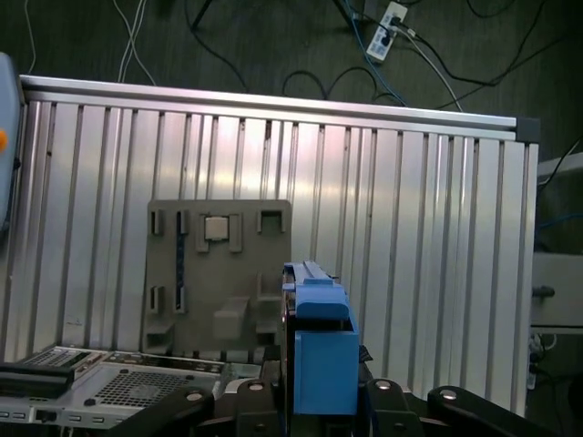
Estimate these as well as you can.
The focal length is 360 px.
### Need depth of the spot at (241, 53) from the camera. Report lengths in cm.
139.7 cm

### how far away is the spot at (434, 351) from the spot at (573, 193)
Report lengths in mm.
1303 mm

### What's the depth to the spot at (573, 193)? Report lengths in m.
1.418 m

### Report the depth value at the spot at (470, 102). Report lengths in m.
1.430 m

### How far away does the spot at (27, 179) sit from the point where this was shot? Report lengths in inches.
20.7 in

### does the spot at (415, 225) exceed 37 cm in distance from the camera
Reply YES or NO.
YES

